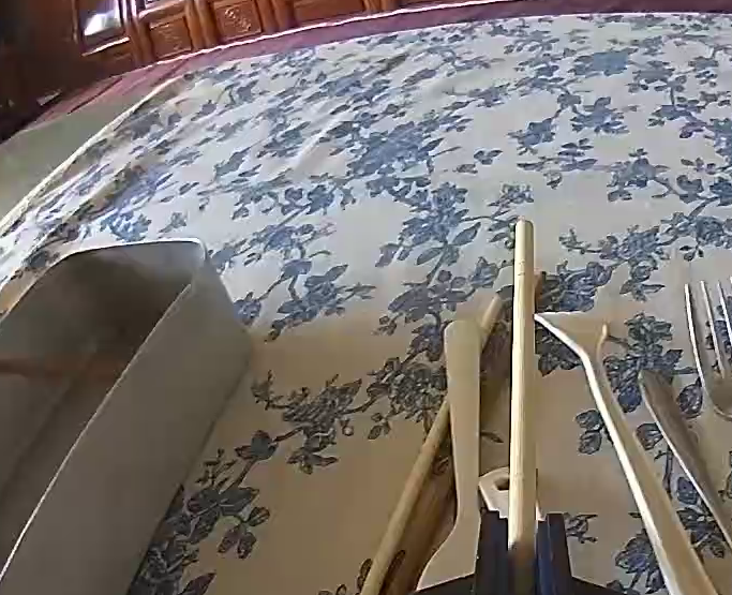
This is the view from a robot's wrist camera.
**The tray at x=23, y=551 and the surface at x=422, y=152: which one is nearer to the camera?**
the tray at x=23, y=551

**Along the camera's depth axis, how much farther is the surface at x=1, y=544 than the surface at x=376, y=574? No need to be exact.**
about 7 centimetres

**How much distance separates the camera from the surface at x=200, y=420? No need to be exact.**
about 26 centimetres

